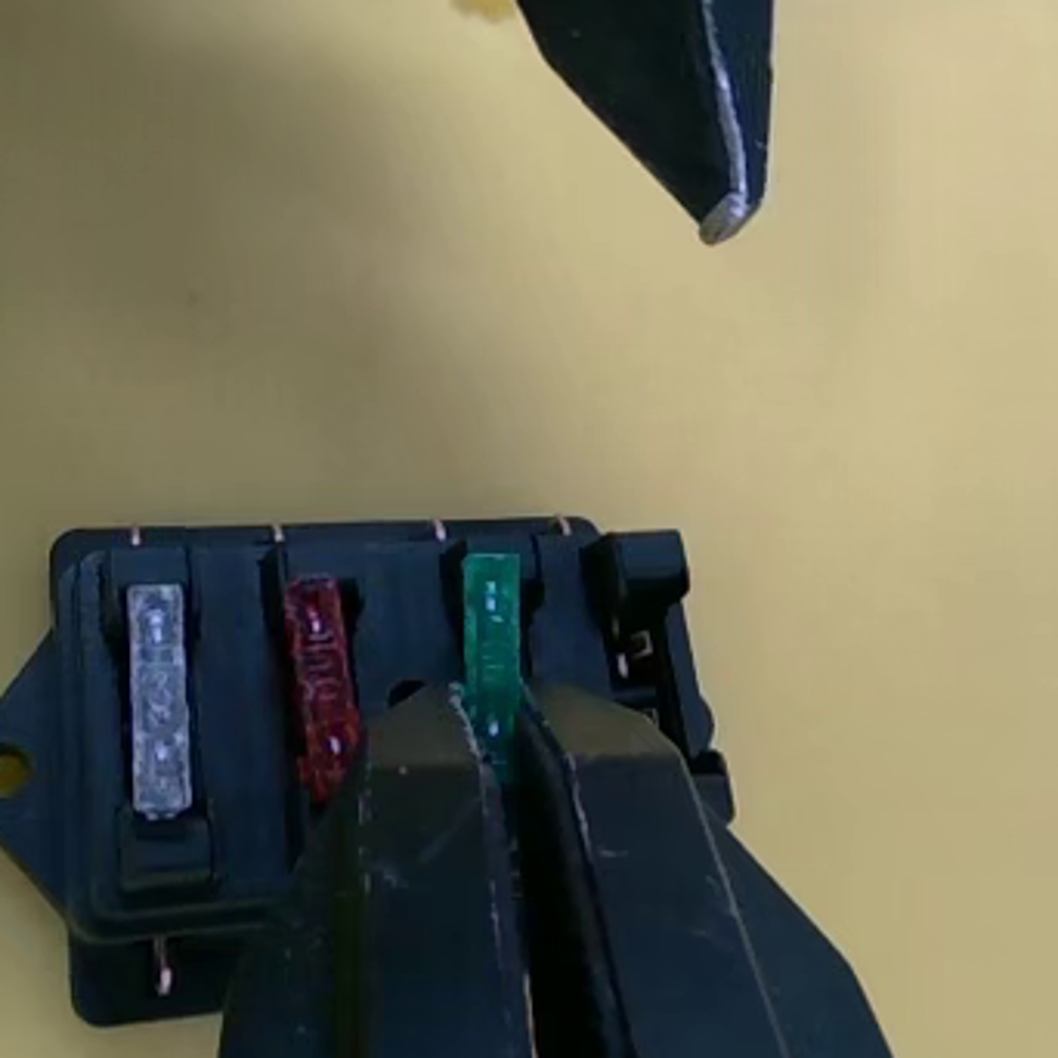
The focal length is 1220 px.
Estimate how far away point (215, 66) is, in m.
0.156
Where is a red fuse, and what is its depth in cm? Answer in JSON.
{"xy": [313, 688], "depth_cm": 12.6}
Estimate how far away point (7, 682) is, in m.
0.131
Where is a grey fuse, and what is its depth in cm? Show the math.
Location: (156, 700)
Edge pixels: (157, 586), (162, 818)
Size in the image = √((162 - 157)² + (818 - 586)²) = 232 px
True size ≈ 2.4 cm
Depth = focal length × true size / size in the image = 1220 × 2.4 / 232 = 12.6 cm
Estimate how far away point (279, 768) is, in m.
0.124
